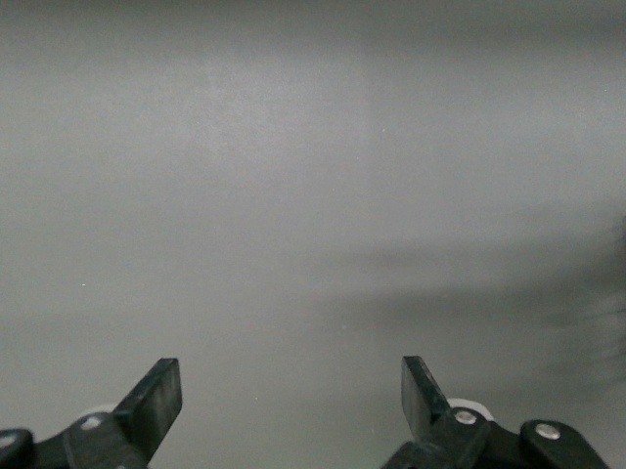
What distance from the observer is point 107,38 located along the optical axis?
1.640ft

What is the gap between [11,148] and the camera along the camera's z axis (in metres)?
0.53

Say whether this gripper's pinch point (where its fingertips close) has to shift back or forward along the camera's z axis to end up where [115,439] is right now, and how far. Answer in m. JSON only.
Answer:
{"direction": "back", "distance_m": 0.068}

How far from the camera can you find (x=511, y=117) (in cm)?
51.0

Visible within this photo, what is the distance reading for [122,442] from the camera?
9.3cm

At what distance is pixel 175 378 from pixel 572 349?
24.49 inches

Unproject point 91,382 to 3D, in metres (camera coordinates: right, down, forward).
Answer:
(-0.351, 0.225, 0.588)

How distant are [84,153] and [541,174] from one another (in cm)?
63.9

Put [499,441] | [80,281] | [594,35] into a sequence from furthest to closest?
[80,281], [594,35], [499,441]

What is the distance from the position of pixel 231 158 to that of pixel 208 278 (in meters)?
0.18

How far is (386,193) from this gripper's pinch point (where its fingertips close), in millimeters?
403

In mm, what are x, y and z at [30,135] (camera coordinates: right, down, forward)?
(-398, -145, 524)

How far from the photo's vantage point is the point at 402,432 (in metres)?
0.59

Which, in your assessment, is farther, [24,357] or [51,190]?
[24,357]

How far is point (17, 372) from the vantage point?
23.16 inches

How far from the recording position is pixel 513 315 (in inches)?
22.05

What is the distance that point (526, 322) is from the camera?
562 mm

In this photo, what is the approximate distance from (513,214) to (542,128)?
122 mm

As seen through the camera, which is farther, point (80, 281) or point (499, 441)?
point (80, 281)

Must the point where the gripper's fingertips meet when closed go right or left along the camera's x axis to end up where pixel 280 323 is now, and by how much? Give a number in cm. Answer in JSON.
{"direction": "left", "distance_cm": 4.3}

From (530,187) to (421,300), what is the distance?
0.725 feet

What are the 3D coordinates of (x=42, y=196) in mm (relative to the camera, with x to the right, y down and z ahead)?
(-393, -60, 540)

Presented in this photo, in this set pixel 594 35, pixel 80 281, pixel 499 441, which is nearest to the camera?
pixel 499 441

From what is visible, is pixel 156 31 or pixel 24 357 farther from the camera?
pixel 24 357

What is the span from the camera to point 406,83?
1.654 feet

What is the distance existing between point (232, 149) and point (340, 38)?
8.12 inches

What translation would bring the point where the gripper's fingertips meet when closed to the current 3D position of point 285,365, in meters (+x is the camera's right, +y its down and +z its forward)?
(-0.037, 0.133, 0.417)
